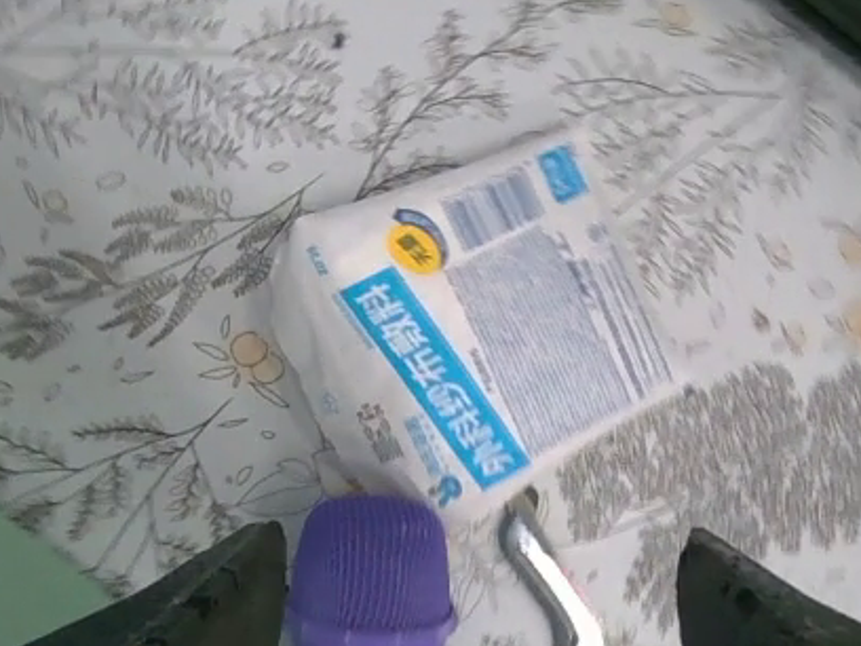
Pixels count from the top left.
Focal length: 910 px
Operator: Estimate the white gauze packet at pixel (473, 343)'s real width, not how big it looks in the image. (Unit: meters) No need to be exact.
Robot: 0.10 meters.
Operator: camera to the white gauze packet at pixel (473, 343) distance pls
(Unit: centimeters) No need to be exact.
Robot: 26 centimeters.
